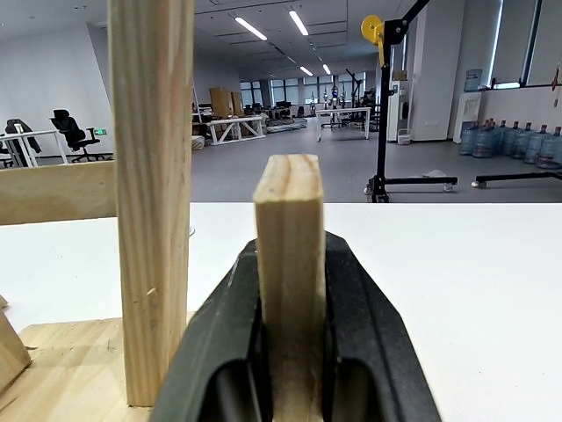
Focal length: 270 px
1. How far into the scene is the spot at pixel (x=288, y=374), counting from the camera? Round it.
7 centimeters.
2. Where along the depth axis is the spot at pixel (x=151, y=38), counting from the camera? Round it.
8 centimeters.
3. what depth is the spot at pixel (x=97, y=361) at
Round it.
15 centimeters.
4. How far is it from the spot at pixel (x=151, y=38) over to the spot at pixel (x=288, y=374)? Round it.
11 centimeters.
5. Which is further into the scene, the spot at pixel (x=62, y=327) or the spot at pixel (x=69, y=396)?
The spot at pixel (x=62, y=327).
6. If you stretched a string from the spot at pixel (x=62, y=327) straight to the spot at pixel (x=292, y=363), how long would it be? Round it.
20 centimeters.
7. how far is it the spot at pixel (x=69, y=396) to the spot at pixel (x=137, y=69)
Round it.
16 centimeters.
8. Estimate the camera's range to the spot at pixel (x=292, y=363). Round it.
6 centimeters.
